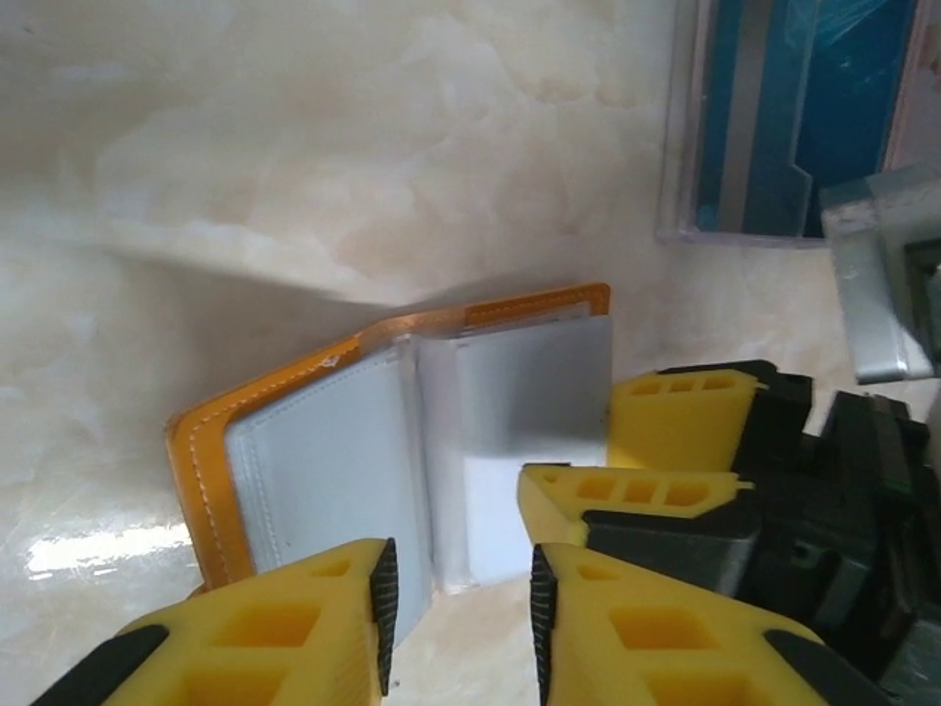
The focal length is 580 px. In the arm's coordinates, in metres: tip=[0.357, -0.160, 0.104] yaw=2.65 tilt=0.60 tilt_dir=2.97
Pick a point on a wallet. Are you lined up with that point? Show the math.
Wallet: pixel (400, 433)
Going straight down, the gripper lands at: (327, 434)
Offset right in the picture ≈ 0.026 m
Offset up in the picture ≈ -0.011 m
Picture right, in the arm's axes = (cos(yaw), sin(yaw)) = (cos(2.65), sin(2.65)) = (-0.882, 0.472)
Picture up, in the arm's axes = (-sin(yaw), cos(yaw)) = (-0.472, -0.882)
Move = offset right × picture right + offset up × picture up = 0.026 × (-0.882, 0.472) + (-0.011) × (-0.472, -0.882) = (-0.018, 0.022) m
Target = tip + move = (0.357, -0.160) + (-0.018, 0.022) = (0.339, -0.138) m
Distance to move = √((-0.018)² + 0.022²) = 0.028 m
Lined up (within 0.02 m)? 0.028 ≥ 0.02, so no
